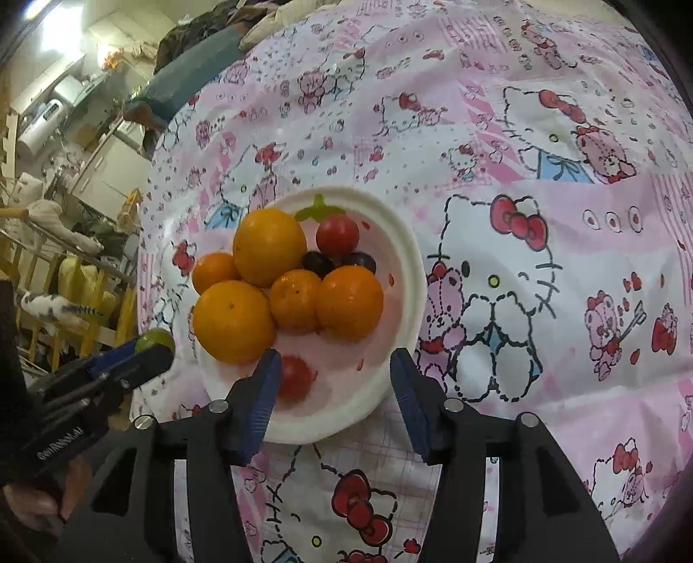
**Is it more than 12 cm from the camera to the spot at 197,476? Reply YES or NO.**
NO

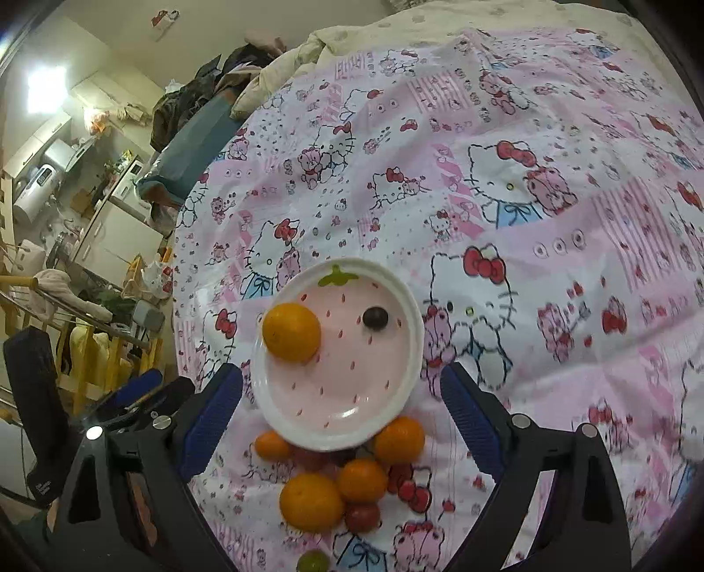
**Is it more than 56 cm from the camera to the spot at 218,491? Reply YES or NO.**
NO

